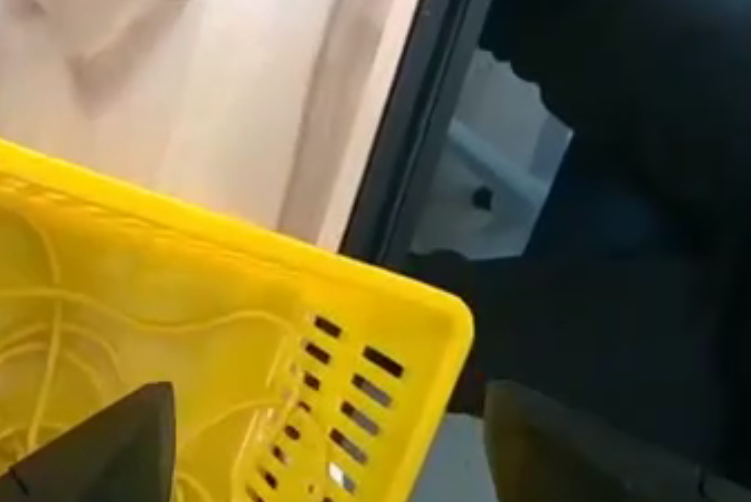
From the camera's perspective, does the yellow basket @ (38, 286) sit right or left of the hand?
Left
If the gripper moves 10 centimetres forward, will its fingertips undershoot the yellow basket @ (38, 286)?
No
